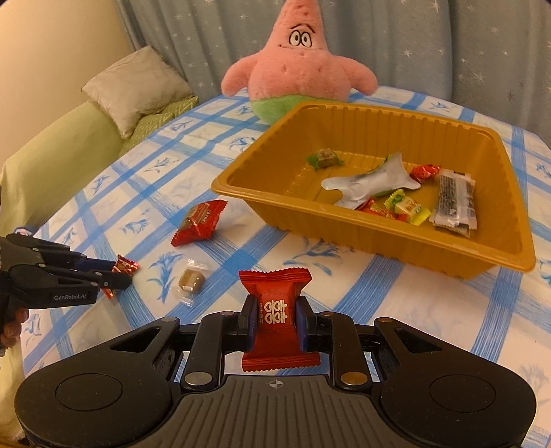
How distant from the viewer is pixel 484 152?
0.234 metres

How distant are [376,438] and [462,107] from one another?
2.021ft

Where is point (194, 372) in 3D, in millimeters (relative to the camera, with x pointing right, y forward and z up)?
(-20, 57, -37)

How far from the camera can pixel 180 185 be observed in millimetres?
384

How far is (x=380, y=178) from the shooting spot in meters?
0.262

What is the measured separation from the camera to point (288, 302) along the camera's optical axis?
12.9cm

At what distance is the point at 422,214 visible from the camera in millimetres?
237

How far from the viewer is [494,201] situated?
0.191 meters

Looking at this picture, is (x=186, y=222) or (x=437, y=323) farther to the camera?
(x=186, y=222)

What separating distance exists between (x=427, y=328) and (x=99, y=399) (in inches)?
8.33

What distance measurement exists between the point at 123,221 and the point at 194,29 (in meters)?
0.977

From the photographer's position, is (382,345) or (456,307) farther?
(456,307)

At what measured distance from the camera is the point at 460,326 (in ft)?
0.536

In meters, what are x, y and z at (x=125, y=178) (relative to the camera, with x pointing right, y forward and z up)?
(-0.291, 0.453, 0.091)

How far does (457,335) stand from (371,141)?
10.05 inches

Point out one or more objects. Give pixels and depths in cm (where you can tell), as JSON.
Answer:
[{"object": "yellow tray", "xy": [383, 238]}, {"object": "pink plush", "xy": [294, 67], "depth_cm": 33.5}, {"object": "red packet", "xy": [275, 314], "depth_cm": 12.6}]

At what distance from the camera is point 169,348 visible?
2.85 inches
